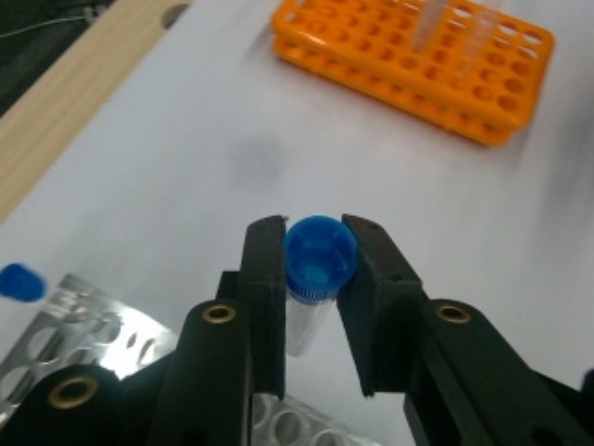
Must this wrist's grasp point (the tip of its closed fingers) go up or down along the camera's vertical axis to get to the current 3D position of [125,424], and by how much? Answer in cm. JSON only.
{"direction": "down", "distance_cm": 2.1}

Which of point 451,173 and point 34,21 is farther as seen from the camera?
point 34,21

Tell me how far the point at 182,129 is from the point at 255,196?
0.097 metres

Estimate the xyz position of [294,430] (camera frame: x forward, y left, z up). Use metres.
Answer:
(0.211, 0.002, -0.109)

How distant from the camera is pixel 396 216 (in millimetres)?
348

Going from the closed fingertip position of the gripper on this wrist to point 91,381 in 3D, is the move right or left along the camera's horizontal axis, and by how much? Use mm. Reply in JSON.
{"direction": "left", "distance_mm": 33}

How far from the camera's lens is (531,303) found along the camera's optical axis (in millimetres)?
327

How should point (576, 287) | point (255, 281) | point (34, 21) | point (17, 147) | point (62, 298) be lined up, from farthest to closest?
point (34, 21), point (17, 147), point (576, 287), point (62, 298), point (255, 281)

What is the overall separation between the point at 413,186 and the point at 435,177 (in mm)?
24

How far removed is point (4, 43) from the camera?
1.231 metres

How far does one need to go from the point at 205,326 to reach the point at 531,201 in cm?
37.3

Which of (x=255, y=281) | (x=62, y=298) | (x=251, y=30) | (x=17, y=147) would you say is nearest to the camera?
(x=255, y=281)

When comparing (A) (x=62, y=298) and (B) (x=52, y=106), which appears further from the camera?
(B) (x=52, y=106)

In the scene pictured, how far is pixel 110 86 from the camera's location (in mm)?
408

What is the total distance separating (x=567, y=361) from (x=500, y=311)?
5.7 cm

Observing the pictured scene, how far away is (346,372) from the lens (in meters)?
0.294

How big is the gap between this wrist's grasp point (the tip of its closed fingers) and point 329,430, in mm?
142

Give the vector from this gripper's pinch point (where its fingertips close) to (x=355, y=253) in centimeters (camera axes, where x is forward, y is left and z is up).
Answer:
(-2.1, -1.0, 0.1)

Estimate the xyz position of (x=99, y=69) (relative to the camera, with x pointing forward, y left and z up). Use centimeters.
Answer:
(41.6, 21.1, 16.3)

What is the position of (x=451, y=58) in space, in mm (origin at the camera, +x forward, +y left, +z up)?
(362, -136, 145)

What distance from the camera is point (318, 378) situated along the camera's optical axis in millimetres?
290

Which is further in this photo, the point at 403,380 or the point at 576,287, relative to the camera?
the point at 576,287

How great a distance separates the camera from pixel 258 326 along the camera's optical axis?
0.077 metres

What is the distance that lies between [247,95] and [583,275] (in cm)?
33.1

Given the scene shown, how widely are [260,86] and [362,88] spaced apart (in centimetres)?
9.8

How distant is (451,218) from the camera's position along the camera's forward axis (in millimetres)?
352

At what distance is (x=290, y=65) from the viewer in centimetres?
40.7
